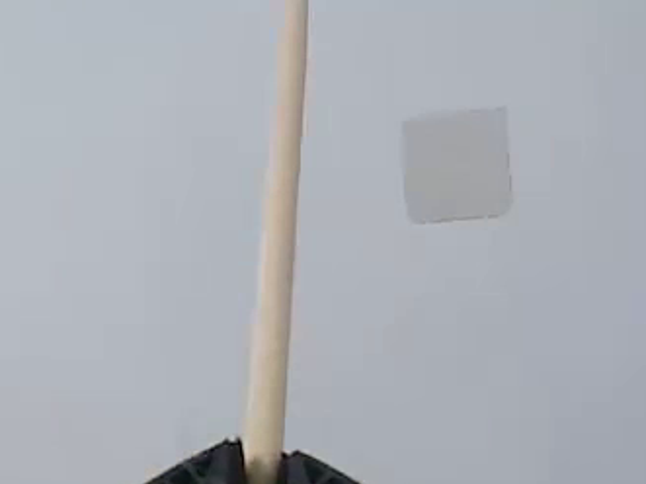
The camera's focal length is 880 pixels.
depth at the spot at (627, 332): 18.2 inches
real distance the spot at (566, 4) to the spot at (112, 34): 9.8 inches
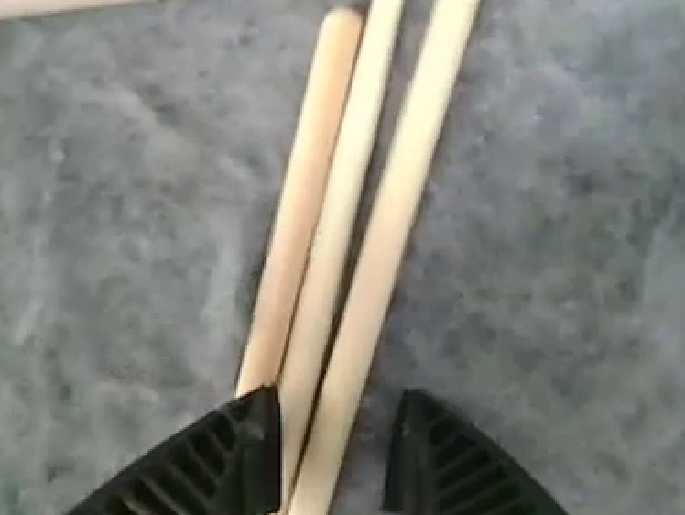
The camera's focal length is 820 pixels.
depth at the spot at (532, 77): 4.6 inches
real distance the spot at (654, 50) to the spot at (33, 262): 3.9 inches
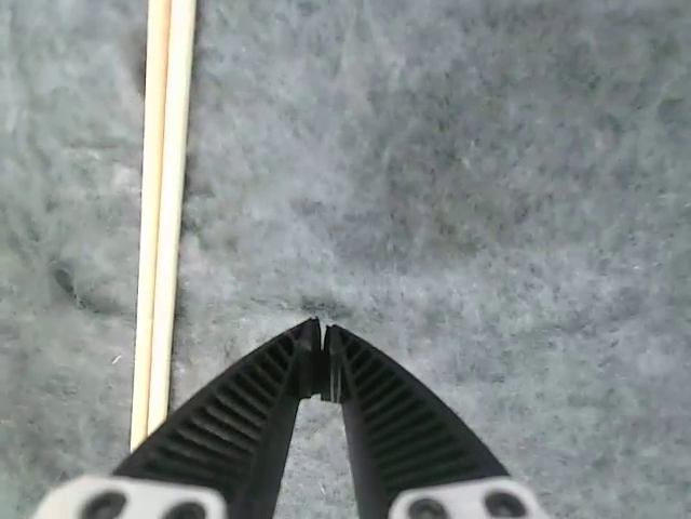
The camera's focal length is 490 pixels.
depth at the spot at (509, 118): 5.1 inches
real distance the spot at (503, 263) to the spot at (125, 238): 4.4 inches
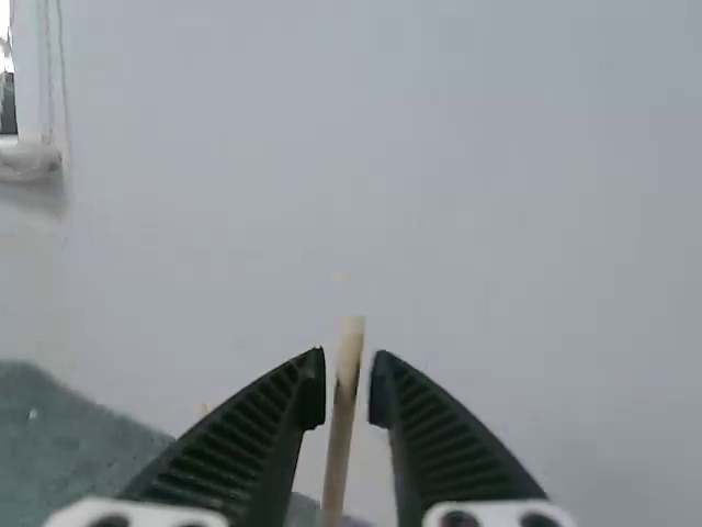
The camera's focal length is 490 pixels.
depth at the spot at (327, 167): 13.2 inches
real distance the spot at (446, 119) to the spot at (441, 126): 0.2 inches
